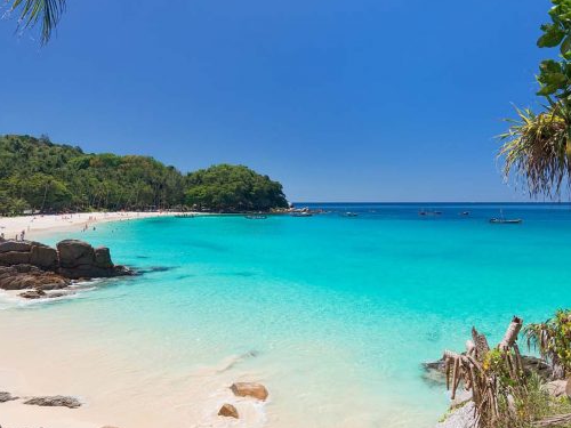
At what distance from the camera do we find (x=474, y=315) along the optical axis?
13978 millimetres

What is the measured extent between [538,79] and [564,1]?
0.59 meters

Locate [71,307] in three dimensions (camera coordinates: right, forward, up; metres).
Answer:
(-7.55, 14.24, -3.27)

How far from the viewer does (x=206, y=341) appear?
10877mm

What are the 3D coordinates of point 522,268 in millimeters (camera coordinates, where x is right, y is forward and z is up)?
(15247, 25458, -3471)

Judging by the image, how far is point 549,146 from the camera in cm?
413

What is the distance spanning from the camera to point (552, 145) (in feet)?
13.4

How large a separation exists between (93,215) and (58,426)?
239ft

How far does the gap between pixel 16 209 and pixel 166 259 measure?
47.0 meters

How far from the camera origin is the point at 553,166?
13.9 ft

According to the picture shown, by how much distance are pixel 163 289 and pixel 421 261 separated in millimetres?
18546

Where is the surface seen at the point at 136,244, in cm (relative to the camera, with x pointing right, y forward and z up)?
(-1386, 3718, -279)

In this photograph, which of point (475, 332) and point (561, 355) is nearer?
point (475, 332)

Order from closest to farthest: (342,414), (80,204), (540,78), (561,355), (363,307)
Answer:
(540,78)
(561,355)
(342,414)
(363,307)
(80,204)

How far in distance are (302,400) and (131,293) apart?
11.5m

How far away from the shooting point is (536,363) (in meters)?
7.55

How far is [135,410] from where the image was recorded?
6.97 m

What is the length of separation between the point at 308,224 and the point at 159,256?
151 feet

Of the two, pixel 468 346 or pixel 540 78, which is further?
pixel 468 346

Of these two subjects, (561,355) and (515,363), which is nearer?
(515,363)

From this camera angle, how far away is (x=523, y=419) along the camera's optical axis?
12.4 ft

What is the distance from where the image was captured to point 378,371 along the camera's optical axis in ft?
29.7

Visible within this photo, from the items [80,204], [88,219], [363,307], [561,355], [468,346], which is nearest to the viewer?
[468,346]
